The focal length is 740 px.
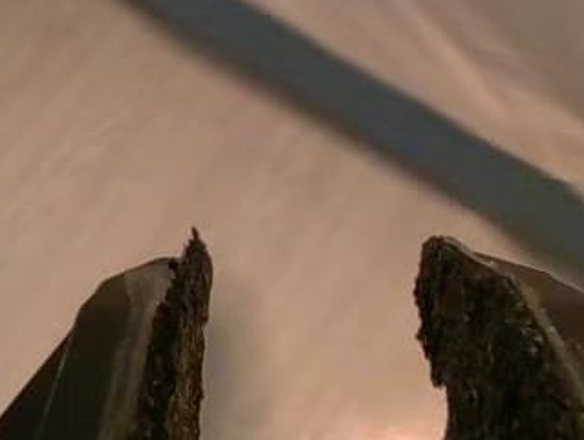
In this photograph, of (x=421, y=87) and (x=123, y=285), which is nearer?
(x=123, y=285)

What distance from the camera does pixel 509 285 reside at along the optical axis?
0.083 m

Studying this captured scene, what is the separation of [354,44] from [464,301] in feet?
1.190

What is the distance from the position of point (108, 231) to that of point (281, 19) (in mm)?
334

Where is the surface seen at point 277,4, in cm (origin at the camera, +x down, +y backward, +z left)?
(-13.2, -45.5, 0.9)

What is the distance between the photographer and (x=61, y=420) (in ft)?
0.217

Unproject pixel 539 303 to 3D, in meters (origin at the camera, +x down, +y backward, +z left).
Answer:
(0.009, -0.079, -0.026)

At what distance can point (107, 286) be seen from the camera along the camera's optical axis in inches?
3.29

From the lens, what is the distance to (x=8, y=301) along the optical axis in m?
0.697

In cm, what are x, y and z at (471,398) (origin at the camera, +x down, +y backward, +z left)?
(2.1, -8.9, -2.1)

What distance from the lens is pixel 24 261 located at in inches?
28.08

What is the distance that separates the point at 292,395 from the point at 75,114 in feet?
1.198

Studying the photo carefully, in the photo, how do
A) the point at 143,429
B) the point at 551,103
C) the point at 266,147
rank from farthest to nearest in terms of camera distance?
the point at 266,147, the point at 551,103, the point at 143,429

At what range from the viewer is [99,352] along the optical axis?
73 millimetres

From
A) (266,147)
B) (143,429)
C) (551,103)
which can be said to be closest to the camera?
(143,429)

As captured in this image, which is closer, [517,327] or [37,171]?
[517,327]

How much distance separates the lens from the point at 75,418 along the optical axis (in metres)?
0.066

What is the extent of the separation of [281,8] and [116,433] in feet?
1.368

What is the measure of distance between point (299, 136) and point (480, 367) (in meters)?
0.649

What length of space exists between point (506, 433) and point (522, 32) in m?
0.307

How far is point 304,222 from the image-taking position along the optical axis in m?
0.701

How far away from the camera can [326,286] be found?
2.240 feet

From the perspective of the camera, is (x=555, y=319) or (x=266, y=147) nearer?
(x=555, y=319)
